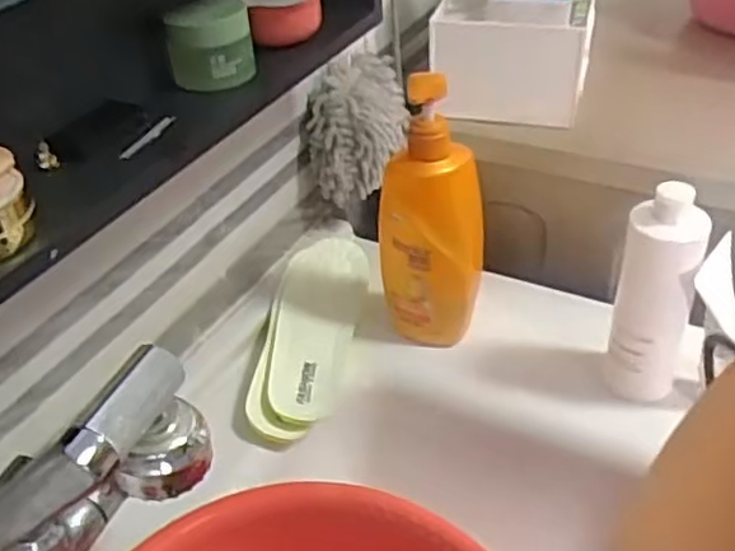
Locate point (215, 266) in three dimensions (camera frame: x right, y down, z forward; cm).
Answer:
(-14.4, -0.8, 75.0)

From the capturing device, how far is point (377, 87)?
0.83 meters

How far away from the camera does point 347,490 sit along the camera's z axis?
0.56m

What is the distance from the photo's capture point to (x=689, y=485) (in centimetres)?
33.7

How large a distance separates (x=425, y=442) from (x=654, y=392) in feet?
0.67

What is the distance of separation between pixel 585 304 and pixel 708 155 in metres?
0.19

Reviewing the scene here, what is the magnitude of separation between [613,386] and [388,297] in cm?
21.6

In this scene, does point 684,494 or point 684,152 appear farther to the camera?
point 684,152

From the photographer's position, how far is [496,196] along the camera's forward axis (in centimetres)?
85.1

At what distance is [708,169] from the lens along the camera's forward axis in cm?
78.7

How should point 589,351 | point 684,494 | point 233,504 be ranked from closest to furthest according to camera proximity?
1. point 684,494
2. point 233,504
3. point 589,351

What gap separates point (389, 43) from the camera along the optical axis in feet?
2.99

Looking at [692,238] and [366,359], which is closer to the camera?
[692,238]

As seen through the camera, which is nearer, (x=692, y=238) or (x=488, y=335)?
(x=692, y=238)

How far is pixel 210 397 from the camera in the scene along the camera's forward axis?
731 millimetres

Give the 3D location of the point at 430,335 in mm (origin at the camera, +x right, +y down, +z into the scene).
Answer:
(60, 58, 769)

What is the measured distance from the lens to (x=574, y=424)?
0.72 metres

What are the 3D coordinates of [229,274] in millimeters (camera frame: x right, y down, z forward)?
(-135, -1, 769)

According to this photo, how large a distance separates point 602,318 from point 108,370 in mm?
466

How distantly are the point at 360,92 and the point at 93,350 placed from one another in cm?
37.1

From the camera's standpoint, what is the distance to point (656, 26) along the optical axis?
1.16 m

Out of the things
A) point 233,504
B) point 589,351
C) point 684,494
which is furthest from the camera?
point 589,351

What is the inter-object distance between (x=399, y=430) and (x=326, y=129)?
30.5 centimetres
